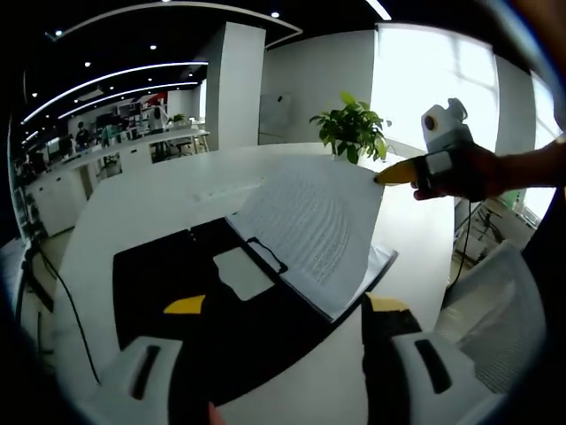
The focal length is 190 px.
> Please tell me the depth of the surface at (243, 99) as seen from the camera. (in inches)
97.7 in
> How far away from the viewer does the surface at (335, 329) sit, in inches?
7.8 in
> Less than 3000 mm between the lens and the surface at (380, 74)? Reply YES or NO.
YES
